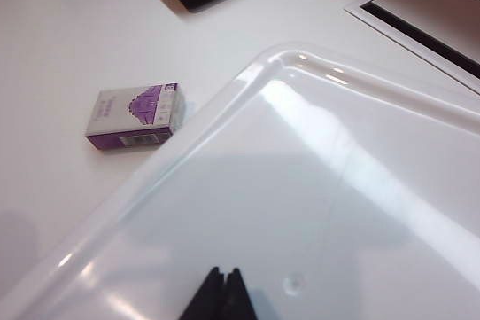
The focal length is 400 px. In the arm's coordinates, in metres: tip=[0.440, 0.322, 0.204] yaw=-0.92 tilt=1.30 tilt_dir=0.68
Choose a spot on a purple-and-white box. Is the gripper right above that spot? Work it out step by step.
Purple-and-white box: at (142, 115)
Spot straight below the gripper: below the picture
Error right in the picture: about -0.115 m
Error up in the picture: about 0.203 m
Picture right, in the arm's axes = (cos(yaw), sin(yaw)) = (cos(-0.92), sin(-0.92)) = (0.606, -0.796)
Picture up, in the arm's axes = (-sin(yaw), cos(yaw)) = (0.796, 0.606)
Move = error right * picture right + error up * picture up = -0.115 * (0.606, -0.796) + 0.203 * (0.796, 0.606) = (0.092, 0.215) m
Target = tip + move = (0.440, 0.322) + (0.092, 0.215) = (0.532, 0.537) m
Length of the move = sqrt(0.092^2 + 0.215^2) = 0.234 m
Lined up (within 0.02 m)? 0.234 >= 0.02, so no
